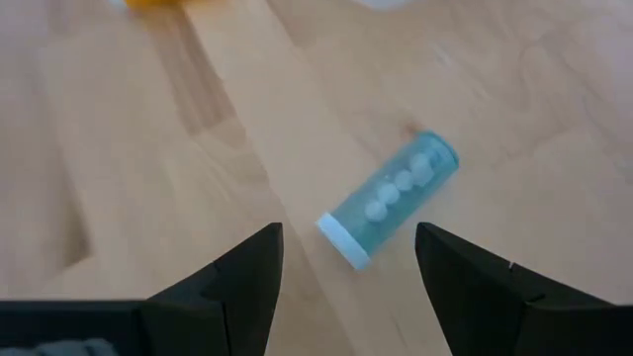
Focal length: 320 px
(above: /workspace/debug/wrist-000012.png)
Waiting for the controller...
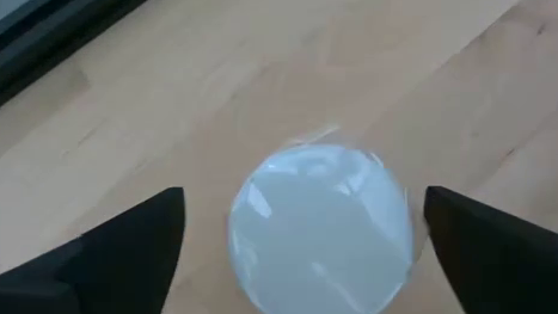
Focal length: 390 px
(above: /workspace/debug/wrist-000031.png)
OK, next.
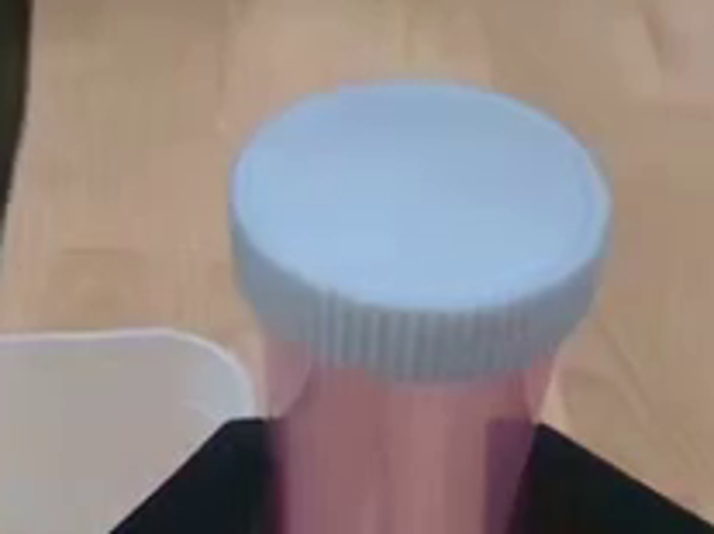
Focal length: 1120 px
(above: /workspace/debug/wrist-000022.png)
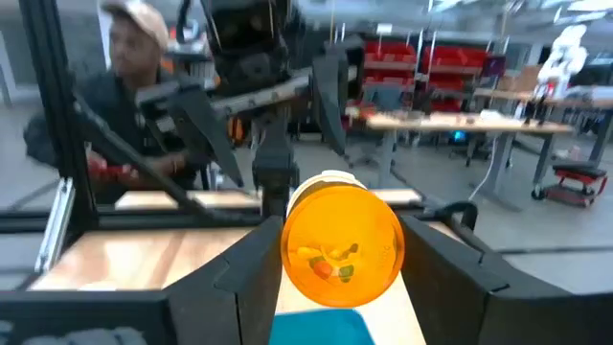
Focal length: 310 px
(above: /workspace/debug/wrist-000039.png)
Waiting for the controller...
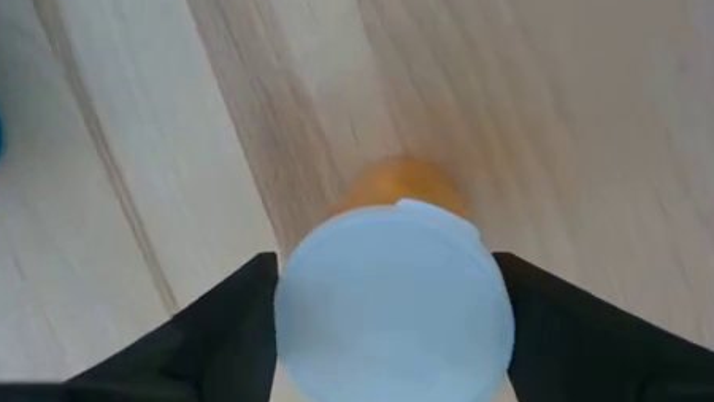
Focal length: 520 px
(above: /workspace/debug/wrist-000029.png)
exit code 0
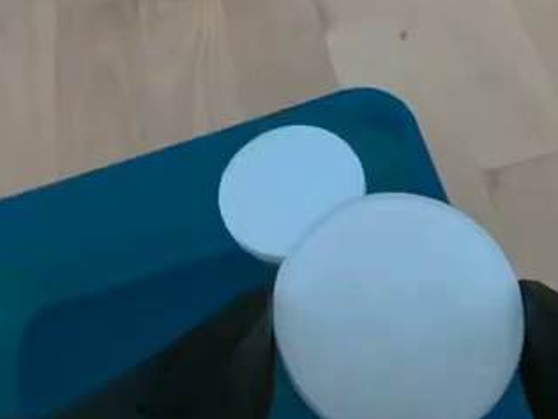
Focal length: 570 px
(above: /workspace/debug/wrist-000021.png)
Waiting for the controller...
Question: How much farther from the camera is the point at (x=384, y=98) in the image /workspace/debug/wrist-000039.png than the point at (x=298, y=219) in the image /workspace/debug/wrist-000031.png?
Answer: 314.5 centimetres

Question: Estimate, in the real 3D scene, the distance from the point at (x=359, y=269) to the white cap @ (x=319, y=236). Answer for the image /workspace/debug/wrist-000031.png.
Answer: roughly 1.2 centimetres

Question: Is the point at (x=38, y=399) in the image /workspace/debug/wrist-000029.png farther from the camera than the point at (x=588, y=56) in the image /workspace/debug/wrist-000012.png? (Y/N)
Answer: N

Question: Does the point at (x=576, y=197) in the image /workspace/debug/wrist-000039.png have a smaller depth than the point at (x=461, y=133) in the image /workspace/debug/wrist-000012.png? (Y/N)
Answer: N

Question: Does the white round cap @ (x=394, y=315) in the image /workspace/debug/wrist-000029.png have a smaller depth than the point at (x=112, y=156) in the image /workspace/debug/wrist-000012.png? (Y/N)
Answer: Y

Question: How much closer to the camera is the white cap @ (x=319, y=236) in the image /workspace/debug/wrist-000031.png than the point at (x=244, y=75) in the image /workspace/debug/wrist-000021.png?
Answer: 19.2 centimetres

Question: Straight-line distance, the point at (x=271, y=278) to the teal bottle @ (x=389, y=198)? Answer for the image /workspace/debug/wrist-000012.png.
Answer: roughly 6.1 centimetres

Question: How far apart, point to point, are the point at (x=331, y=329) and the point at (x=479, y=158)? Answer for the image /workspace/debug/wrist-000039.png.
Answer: roughly 429.2 centimetres

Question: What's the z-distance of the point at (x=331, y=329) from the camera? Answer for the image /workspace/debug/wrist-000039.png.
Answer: roughly 33.7 centimetres

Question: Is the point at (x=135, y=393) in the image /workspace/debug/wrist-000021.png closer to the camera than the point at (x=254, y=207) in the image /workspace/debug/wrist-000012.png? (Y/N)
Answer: Y

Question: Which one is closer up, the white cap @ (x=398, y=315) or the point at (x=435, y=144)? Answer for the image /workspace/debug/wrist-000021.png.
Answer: the white cap @ (x=398, y=315)

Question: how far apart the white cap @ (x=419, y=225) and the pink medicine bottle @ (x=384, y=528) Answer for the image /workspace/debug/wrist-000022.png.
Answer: roughly 2.8 centimetres

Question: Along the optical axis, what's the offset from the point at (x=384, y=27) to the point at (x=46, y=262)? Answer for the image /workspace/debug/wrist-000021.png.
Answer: roughly -5.6 centimetres

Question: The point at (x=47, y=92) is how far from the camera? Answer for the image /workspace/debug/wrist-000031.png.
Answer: roughly 17.2 centimetres

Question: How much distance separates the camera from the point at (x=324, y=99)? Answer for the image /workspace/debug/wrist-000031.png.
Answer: roughly 16.8 centimetres

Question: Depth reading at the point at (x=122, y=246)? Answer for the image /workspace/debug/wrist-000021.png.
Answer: roughly 22.7 centimetres

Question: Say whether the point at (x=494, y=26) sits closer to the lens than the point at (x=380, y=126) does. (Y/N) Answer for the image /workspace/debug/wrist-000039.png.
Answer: N

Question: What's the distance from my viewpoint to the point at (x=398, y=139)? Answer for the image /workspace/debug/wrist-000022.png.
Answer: roughly 8.0 centimetres

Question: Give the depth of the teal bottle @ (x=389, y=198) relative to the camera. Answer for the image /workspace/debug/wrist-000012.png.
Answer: roughly 12.8 centimetres

